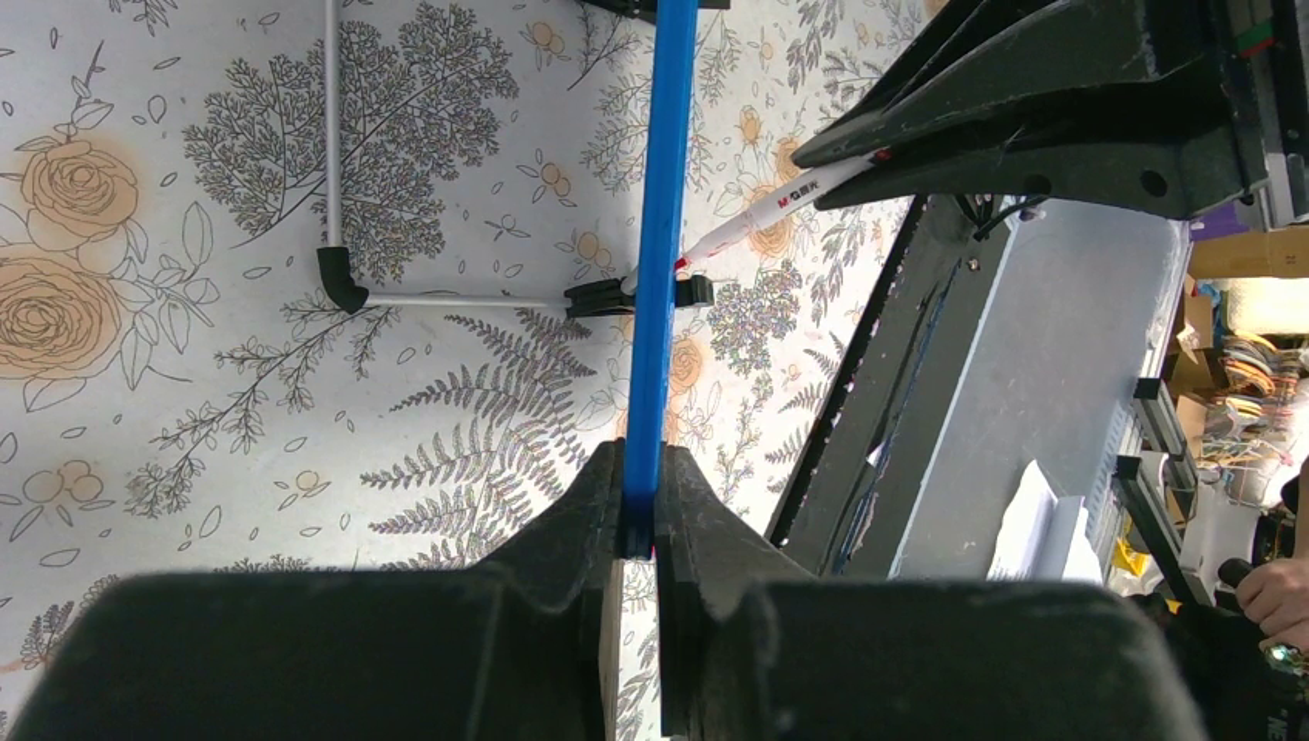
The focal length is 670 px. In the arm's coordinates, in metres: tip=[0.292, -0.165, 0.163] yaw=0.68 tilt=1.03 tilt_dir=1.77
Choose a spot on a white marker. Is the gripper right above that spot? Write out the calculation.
White marker: pixel (815, 181)
Going straight down, the gripper lands at: (421, 419)
Error right in the image ~ 0.095 m
Error up in the image ~ 0.087 m
Image right, in the arm's axes = (cos(yaw), sin(yaw)) = (cos(0.68), sin(0.68)) = (0.778, 0.629)
Image up, in the arm's axes = (-sin(yaw), cos(yaw)) = (-0.629, 0.778)
Move = error right * image right + error up * image up = 0.095 * (0.778, 0.629) + 0.087 * (-0.629, 0.778) = (0.019, 0.127) m
Target = tip + move = (0.292, -0.165) + (0.019, 0.127) = (0.311, -0.038) m
Distance to move = sqrt(0.019**2 + 0.127**2) = 0.128 m
Lined up (within 0.02 m)? 0.128 >= 0.02, so no
